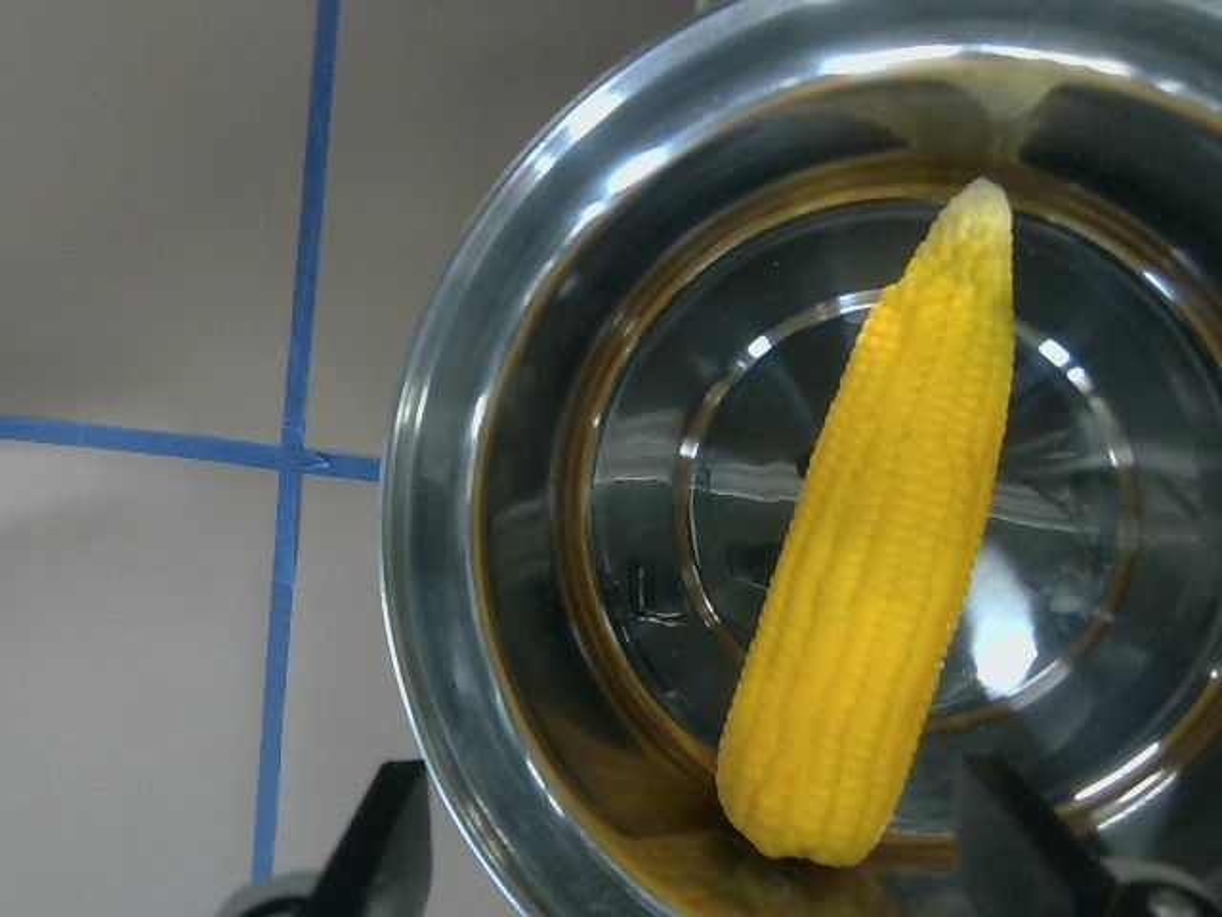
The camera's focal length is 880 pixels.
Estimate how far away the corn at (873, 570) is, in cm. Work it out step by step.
True size ~ 17.5 cm
Opposite edges: (782, 855), (997, 188)
Apparent size = sqrt((997 - 782)**2 + (855 - 188)**2) = 701 px
Depth = focal length * true size / apparent size = 880 * 17.5 / 701 = 22.0 cm
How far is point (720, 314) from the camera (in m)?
0.262
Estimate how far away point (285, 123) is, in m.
0.358
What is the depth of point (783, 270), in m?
0.257
